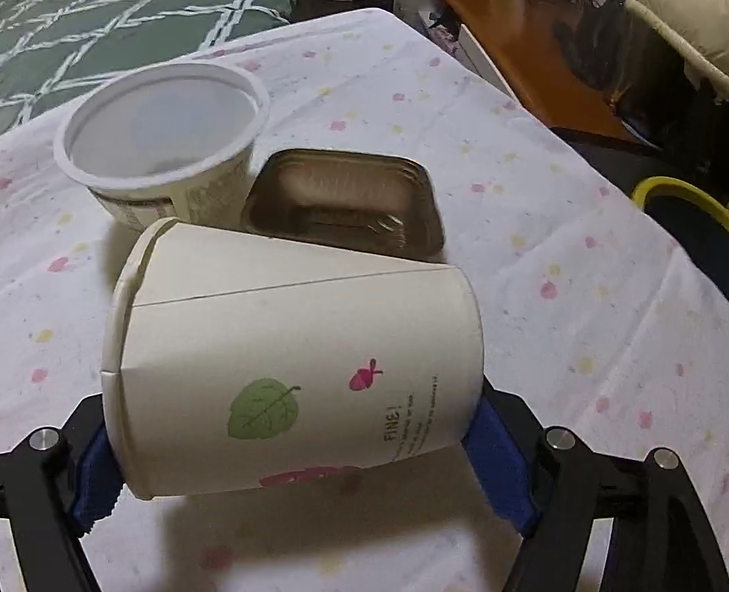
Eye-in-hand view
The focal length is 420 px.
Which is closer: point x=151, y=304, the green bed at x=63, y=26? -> Point x=151, y=304 is the nearer one.
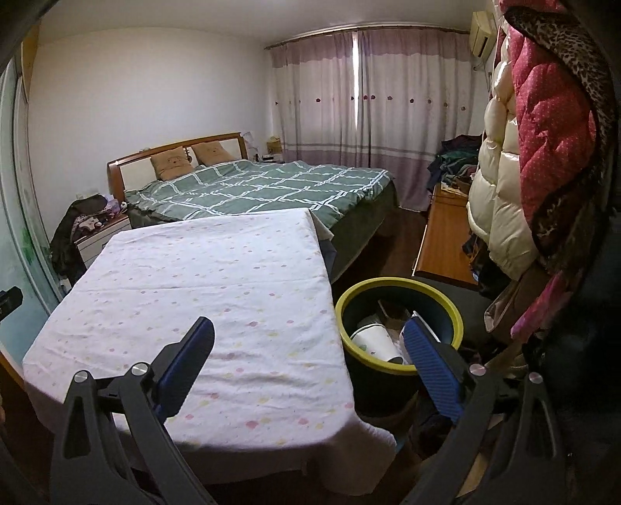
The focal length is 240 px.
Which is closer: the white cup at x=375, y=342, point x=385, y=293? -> The white cup at x=375, y=342 is the nearer one.
